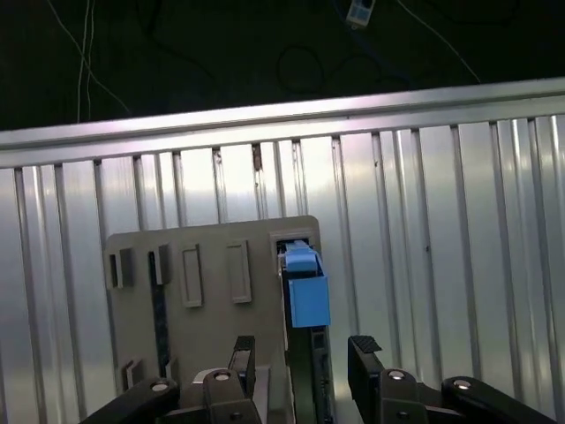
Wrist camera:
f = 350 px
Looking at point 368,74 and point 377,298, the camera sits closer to point 377,298.
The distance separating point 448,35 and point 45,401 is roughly 1384 millimeters.
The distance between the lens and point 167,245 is 336 millimeters.
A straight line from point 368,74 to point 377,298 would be 1001 millimeters long.
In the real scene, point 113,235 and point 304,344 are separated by 235 millimeters, point to point.
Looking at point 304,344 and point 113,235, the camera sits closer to point 304,344.
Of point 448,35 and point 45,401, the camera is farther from point 448,35.
